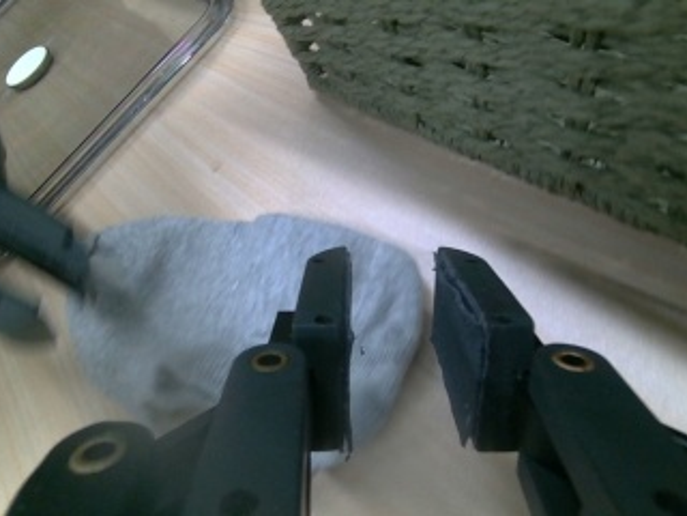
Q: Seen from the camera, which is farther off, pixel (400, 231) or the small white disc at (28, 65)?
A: The small white disc at (28, 65), by depth.
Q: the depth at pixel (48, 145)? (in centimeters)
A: I'd say 26.5 centimeters.
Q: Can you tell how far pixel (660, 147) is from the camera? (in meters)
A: It's 0.095 meters away.
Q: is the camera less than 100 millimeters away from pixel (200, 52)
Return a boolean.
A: false
